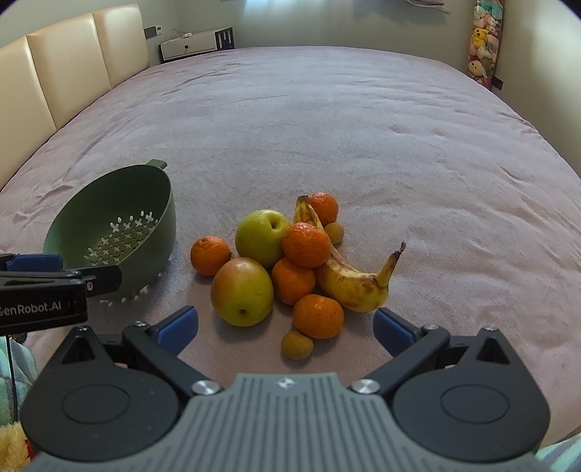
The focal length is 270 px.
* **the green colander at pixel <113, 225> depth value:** 360 millimetres.
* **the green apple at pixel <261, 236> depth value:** 272 millimetres.
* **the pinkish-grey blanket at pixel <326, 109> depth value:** 582 millimetres.
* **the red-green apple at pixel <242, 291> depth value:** 232 millimetres.
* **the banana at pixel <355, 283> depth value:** 238 millimetres.
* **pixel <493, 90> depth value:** 1538 millimetres.
